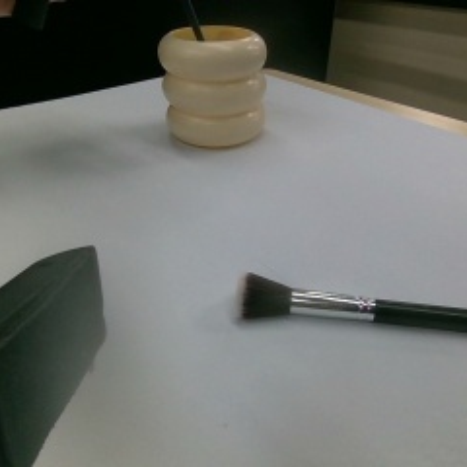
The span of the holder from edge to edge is 0.098m.
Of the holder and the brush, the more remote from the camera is the holder.
